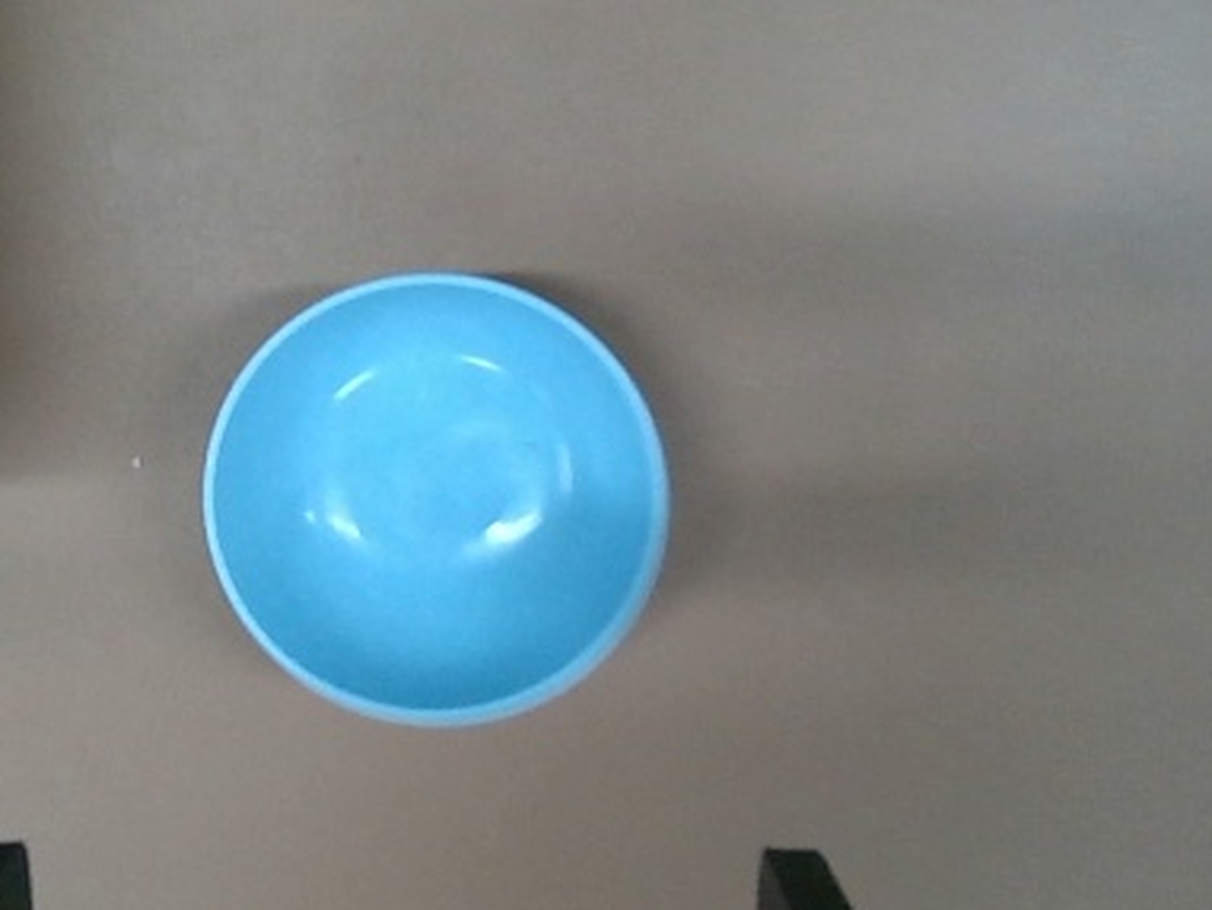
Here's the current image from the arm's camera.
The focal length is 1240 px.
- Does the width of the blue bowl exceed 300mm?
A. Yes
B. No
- B
